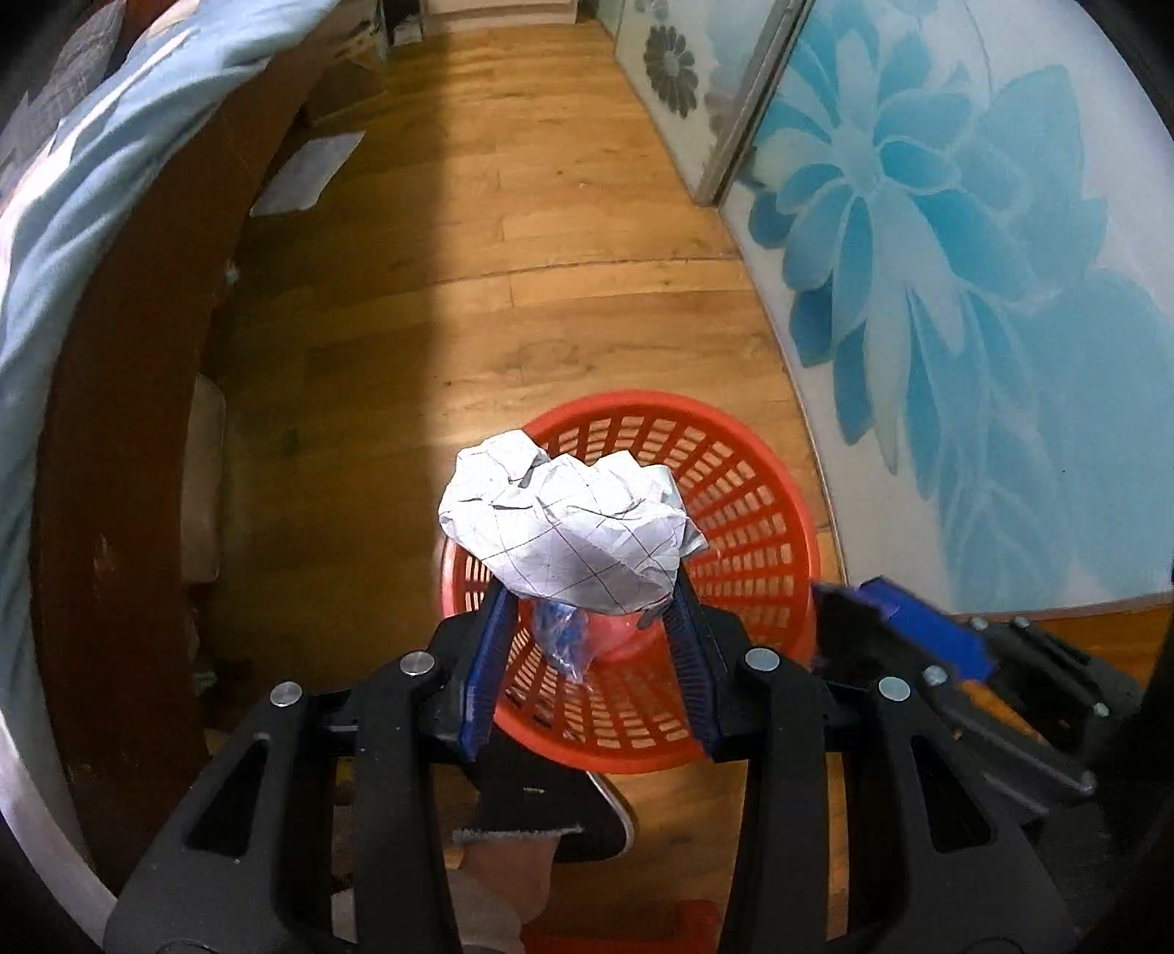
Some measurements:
What does the paper sheet at (601, 538) measure across?

~31 mm

The paper sheet at (601, 538) length?

~63 mm

distance camera the paper sheet at (601, 538)

~96 mm

